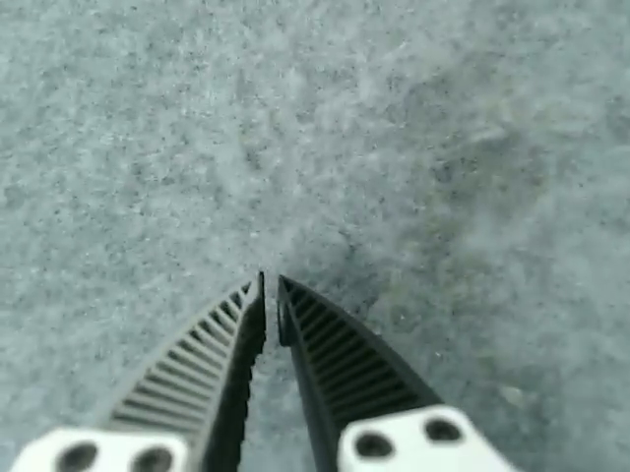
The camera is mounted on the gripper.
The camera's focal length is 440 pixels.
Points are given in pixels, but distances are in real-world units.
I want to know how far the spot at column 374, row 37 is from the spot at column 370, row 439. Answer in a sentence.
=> The Euclidean distance from the spot at column 374, row 37 to the spot at column 370, row 439 measures 0.144 metres.
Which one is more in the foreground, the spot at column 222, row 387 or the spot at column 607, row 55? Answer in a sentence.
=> For the spot at column 222, row 387 versus the spot at column 607, row 55, closer to the camera is the spot at column 222, row 387.
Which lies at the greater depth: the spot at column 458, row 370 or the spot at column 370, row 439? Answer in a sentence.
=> From the camera's viewpoint, the farther of the spot at column 458, row 370 and the spot at column 370, row 439 is the spot at column 458, row 370.
